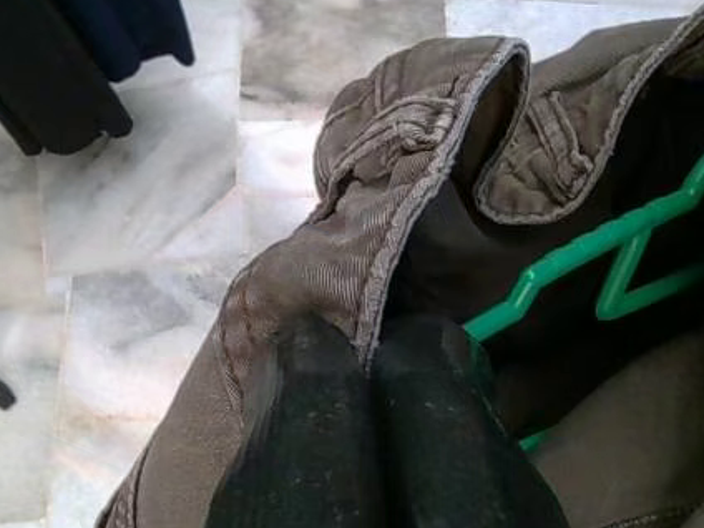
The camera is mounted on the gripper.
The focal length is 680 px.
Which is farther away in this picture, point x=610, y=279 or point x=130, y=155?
point x=130, y=155

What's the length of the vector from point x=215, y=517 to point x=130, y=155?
97.3 cm

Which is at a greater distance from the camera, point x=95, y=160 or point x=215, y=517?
point x=95, y=160

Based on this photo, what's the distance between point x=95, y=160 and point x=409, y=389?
99.1 cm

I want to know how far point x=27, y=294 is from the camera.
89.2 cm

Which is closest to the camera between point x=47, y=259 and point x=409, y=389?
point x=409, y=389

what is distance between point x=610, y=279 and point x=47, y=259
90.6 cm

